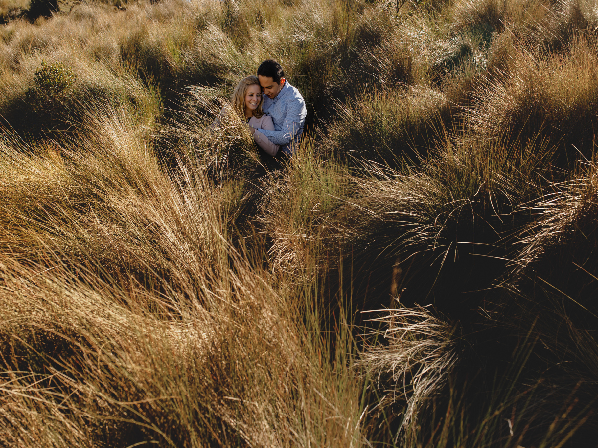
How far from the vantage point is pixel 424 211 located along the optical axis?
195 centimetres

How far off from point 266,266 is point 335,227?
53 centimetres

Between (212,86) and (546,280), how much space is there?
14.1ft

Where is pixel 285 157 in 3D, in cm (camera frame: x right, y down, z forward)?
(-14, -66, 360)

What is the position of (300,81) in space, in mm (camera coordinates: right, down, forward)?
(20, -1691, 4301)

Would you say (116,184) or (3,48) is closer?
(116,184)

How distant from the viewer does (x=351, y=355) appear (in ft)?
4.19

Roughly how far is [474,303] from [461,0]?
5.02m

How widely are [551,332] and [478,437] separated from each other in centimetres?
58

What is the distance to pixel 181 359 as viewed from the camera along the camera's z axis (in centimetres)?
119

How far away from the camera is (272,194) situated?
2715mm

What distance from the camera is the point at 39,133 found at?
4337mm

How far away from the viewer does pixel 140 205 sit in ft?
6.75

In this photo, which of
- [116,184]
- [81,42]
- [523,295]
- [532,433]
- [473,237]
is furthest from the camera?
[81,42]

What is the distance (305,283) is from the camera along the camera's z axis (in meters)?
1.55

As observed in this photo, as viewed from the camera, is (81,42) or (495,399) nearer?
(495,399)

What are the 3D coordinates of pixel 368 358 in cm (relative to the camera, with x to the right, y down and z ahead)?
(29, 55, 149)

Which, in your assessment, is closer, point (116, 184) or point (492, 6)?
point (116, 184)

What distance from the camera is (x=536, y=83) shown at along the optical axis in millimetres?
2483

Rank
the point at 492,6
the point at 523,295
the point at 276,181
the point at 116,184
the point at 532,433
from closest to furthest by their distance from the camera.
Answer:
the point at 532,433 < the point at 523,295 < the point at 116,184 < the point at 276,181 < the point at 492,6

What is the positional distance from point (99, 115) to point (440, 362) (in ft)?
12.7

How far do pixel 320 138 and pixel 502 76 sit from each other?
1.65 meters

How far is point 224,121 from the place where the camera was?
11.0 ft
